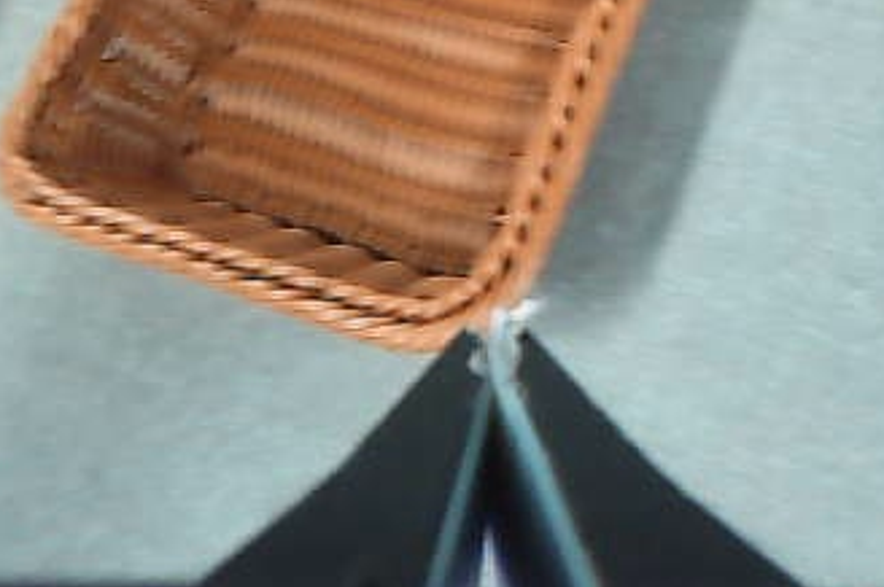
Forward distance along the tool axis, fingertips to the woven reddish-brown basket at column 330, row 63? about 31.4 cm
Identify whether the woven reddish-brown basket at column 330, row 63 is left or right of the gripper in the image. left
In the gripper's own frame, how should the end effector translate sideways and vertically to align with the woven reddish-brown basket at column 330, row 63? left: 6.6 cm, down: 7.2 cm
